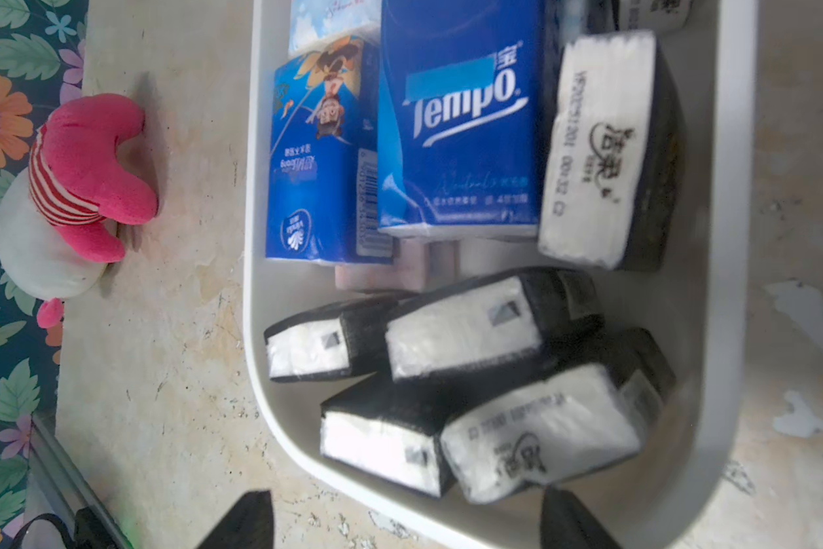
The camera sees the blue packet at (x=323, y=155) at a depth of 6.0 inches.
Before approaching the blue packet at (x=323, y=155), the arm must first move 0.9 inches to the left and 2.0 inches up.
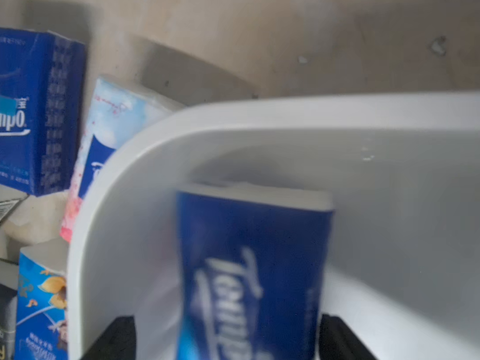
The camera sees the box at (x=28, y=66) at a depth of 5.2 inches.
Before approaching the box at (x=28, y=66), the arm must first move 3.3 inches to the left and 2.6 inches up.
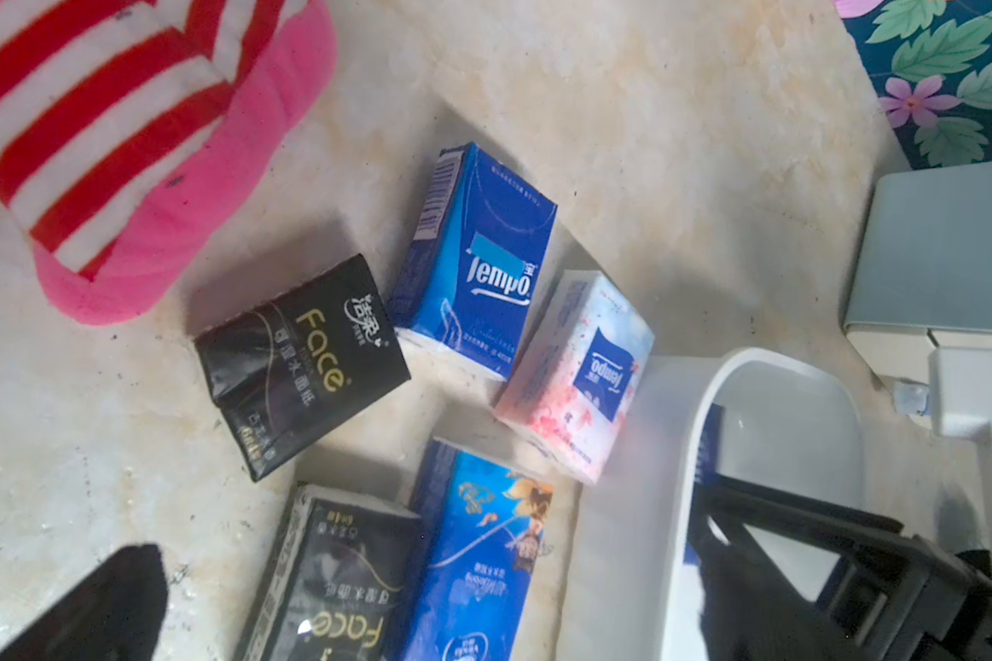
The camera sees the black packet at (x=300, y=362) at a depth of 7.2 inches.
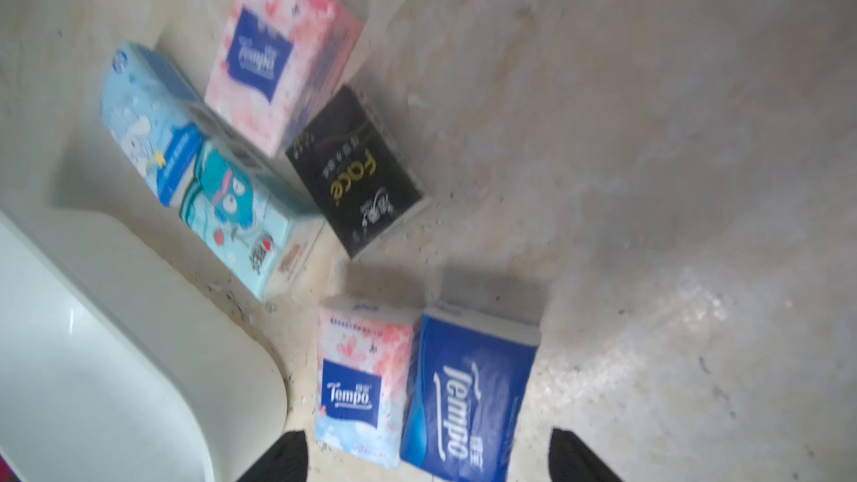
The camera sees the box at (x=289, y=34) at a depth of 5.7 inches.
